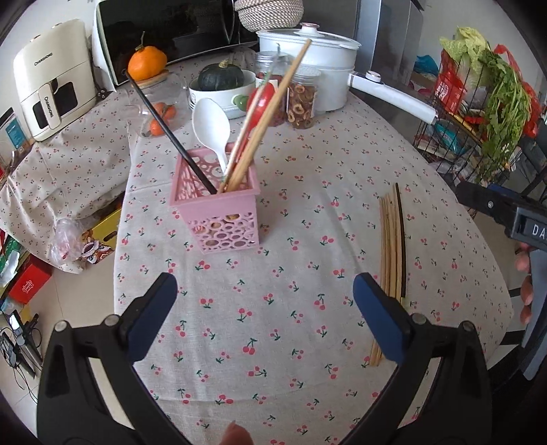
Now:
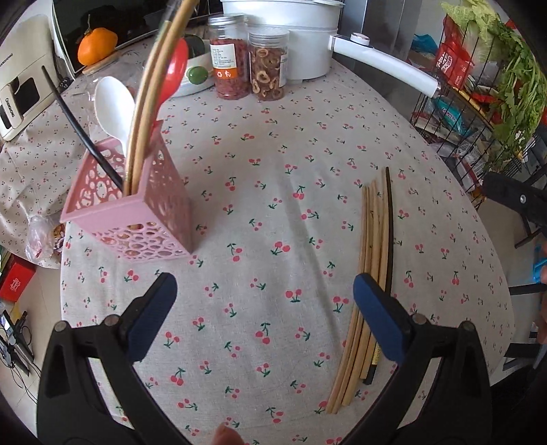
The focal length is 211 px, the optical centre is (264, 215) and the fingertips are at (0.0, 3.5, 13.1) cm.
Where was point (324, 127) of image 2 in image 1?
[347, 152]
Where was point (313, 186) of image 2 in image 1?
[344, 197]
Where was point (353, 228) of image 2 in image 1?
[375, 227]
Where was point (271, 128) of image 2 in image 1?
[307, 152]
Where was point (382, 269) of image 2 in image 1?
[398, 255]
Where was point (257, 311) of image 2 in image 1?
[314, 285]
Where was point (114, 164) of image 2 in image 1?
[199, 169]
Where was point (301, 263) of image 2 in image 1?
[342, 250]
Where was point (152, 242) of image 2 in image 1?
[237, 231]
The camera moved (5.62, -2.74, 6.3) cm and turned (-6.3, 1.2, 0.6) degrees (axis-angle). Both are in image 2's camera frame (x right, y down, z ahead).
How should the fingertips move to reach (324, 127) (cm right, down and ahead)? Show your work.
Same point in image 1: (347, 152)
Lens distortion: too large to triangulate
Estimated depth ≈ 27.4 cm
Right of the camera ≈ 8.6 cm
Down from the camera ≈ -12.6 cm
Offset = (right, down, depth) − fingertips = (8.6, -12.6, 27.4) − (0.0, 3.5, 13.1) = (8.6, -16.1, 14.3) cm
Is that point where the fingertips would close? no
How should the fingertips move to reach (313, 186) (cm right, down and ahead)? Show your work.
Same point in image 1: (344, 197)
Lens distortion: too large to triangulate
Estimated depth ≈ 22.4 cm
Right of the camera ≈ 5.4 cm
Down from the camera ≈ -3.2 cm
Offset = (right, down, depth) − fingertips = (5.4, -3.2, 22.4) − (0.0, 3.5, 13.1) = (5.4, -6.7, 9.3) cm
Is that point where the fingertips would close? no
